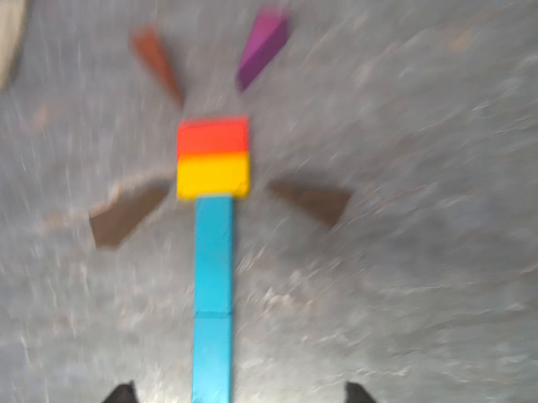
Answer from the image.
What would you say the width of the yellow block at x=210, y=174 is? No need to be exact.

~3 centimeters

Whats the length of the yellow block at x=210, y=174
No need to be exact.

~6 centimeters

